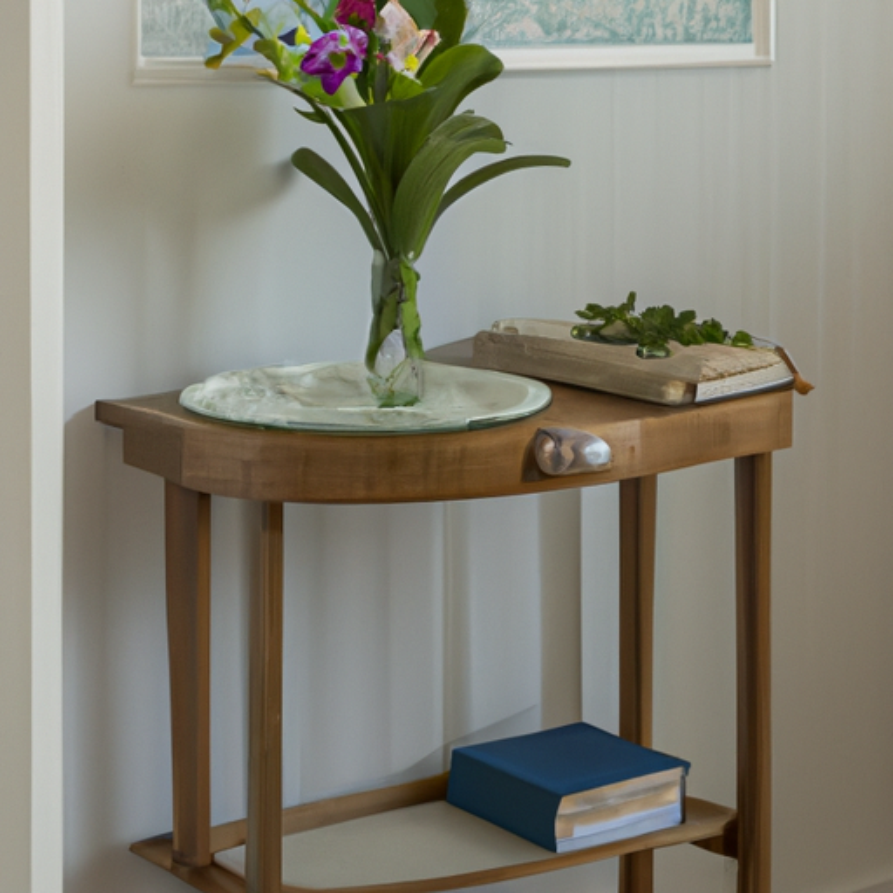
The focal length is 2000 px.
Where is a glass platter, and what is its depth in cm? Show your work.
Location: (358, 403)
Opposite edges: (180, 396), (550, 400)
Span in pixels = sqrt((550 - 180)^2 + (400 - 396)^2) = 370 px
True span ≈ 34.9 cm
Depth = focal length * true span / span in pixels = 2000 * 34.9 / 370 = 188.6 cm
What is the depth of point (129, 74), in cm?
194.2
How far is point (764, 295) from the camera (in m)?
2.409
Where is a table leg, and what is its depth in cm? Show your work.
Location: (189, 667)
Opposite edges: (185, 489), (192, 865)
Span in pixels = sqrt((192 - 185)^2 + (865 - 489)^2) = 376 px
True span ≈ 37.1 cm
Depth = focal length * true span / span in pixels = 2000 * 37.1 / 376 = 197.3 cm
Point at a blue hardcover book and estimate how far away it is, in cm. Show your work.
Location: (569, 787)
Opposite edges: (450, 780), (684, 792)
Span in pixels = sqrt((684 - 450)^2 + (792 - 780)^2) = 234 px
True span ≈ 24.1 cm
Depth = focal length * true span / span in pixels = 2000 * 24.1 / 234 = 206.0 cm
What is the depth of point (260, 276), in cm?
205.2
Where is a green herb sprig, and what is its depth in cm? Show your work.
Location: (651, 328)
Opposite edges: (576, 325), (752, 339)
Span in pixels = sqrt((752 - 576)^2 + (339 - 325)^2) = 177 px
True span ≈ 18.1 cm
Depth = focal length * true span / span in pixels = 2000 * 18.1 / 177 = 204.5 cm
